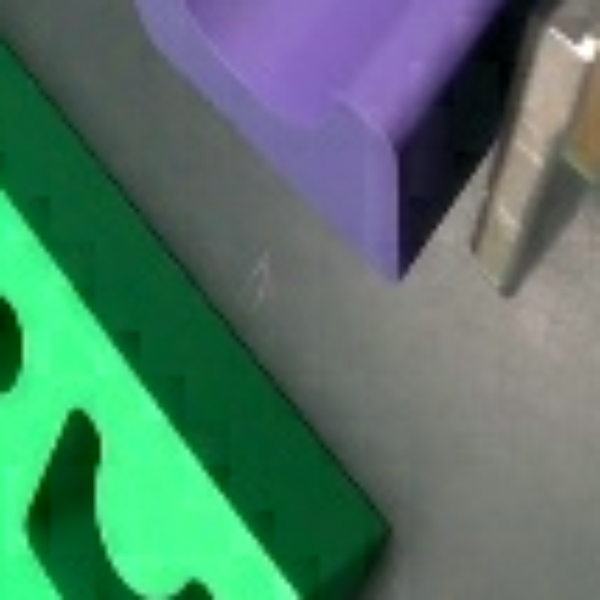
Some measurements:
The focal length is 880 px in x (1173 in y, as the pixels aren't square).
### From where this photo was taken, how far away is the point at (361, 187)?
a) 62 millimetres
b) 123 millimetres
b

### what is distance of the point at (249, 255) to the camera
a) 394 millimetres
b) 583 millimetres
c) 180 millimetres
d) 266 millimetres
d

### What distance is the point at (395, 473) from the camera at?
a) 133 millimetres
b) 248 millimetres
b

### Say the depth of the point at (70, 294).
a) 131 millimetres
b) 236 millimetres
b

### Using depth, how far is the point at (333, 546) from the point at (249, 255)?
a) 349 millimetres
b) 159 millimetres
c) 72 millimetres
c

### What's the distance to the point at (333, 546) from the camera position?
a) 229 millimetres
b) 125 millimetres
a

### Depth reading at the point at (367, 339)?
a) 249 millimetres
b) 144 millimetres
a

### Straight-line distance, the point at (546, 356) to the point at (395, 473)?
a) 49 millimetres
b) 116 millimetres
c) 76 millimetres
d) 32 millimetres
a

